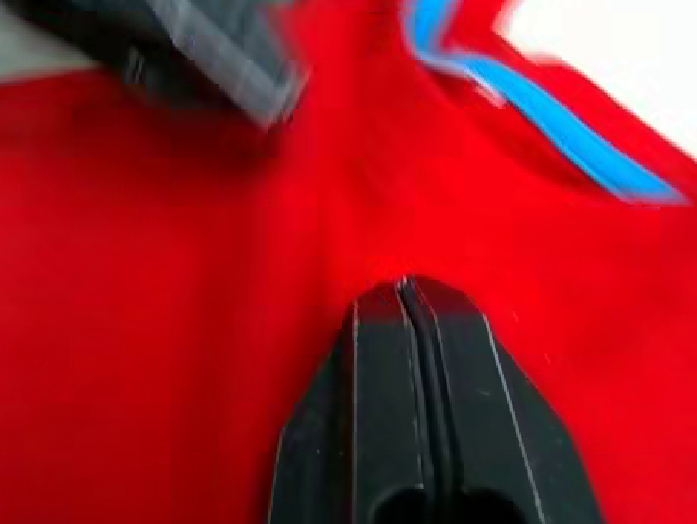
Roughly how far is the point at (340, 221) from the point at (285, 221) in the actual scene?
[A] 1 centimetre [B] 4 centimetres [C] 3 centimetres [D] 2 centimetres
A
What's the distance to the point at (340, 221) from the camera position?
[A] 17 centimetres [B] 11 centimetres [C] 27 centimetres
B
Could you check if the point at (285, 157) is closer to the camera than 5.5 centimetres?
[A] No [B] Yes
A
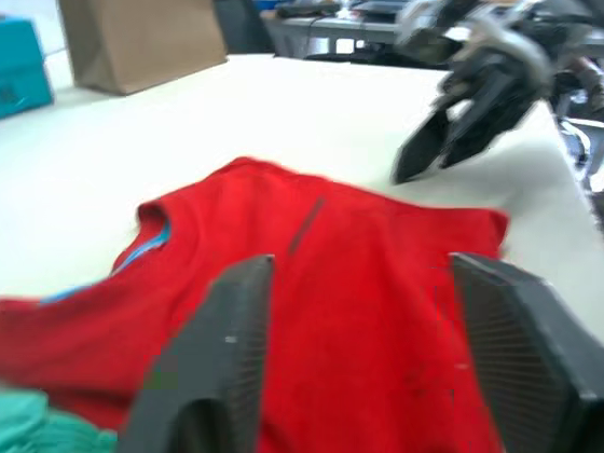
Roughly how far is the point at (435, 221) from the point at (152, 331) in the actual scene?
[A] 27 centimetres [B] 11 centimetres [C] 18 centimetres [D] 43 centimetres
C
What's the distance to the point at (369, 242) from the camera position?
[A] 15 centimetres [B] 25 centimetres
B
Could you check if the point at (435, 221) is closer to the camera than 50 centimetres?
[A] No [B] Yes
B
